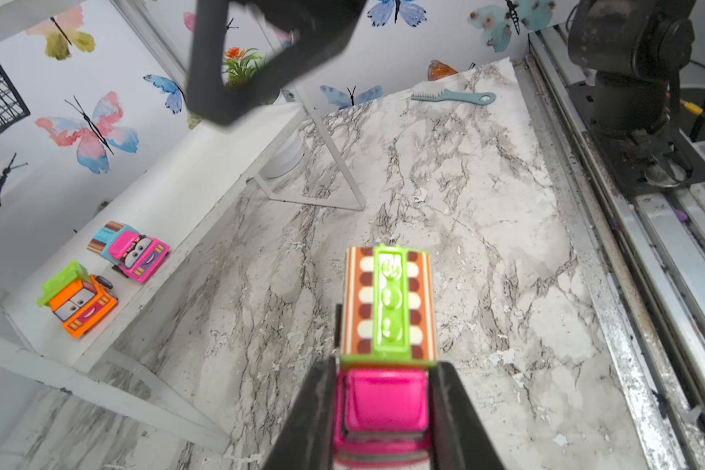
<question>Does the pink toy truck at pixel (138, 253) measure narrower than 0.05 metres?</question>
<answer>yep</answer>
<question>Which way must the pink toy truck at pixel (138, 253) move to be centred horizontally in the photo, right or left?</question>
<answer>right</answer>
